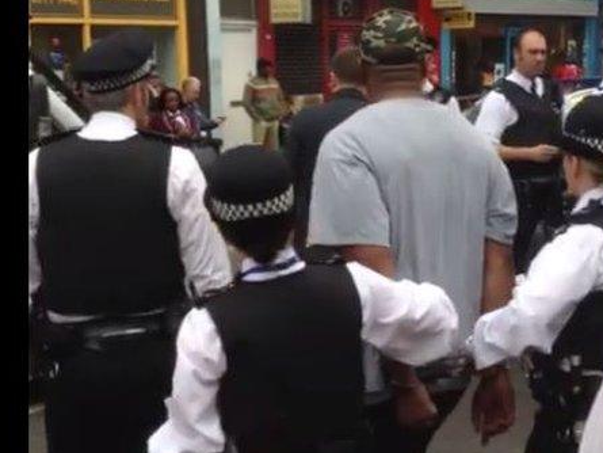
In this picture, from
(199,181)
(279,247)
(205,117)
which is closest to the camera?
(279,247)

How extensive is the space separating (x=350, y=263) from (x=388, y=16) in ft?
2.80

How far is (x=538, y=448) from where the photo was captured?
352 centimetres

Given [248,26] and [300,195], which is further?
[248,26]

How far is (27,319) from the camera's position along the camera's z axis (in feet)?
10.2

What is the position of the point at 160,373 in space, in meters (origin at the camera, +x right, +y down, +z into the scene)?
(-0.40, 0.42, 3.54)

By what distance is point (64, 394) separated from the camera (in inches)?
139

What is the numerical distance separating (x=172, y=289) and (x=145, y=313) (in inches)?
4.1

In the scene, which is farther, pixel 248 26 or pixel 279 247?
pixel 248 26

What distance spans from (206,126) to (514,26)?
10.6 metres

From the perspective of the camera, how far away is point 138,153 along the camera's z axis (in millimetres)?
3454

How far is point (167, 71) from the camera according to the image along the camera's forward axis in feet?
53.6

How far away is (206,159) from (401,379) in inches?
125

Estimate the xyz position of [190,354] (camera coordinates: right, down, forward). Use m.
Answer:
(-0.25, 0.28, 2.78)

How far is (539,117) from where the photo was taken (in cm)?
657

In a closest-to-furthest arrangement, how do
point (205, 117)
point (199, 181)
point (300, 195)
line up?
point (199, 181) < point (300, 195) < point (205, 117)

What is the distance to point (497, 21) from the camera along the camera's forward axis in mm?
21406

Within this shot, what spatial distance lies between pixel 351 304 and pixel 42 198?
1.03 metres

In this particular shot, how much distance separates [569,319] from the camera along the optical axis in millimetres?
3165

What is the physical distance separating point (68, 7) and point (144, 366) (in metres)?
11.6

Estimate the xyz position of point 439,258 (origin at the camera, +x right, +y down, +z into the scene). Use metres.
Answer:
(0.38, 0.09, 3.43)

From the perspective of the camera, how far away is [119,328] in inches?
138

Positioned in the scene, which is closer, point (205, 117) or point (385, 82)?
point (385, 82)
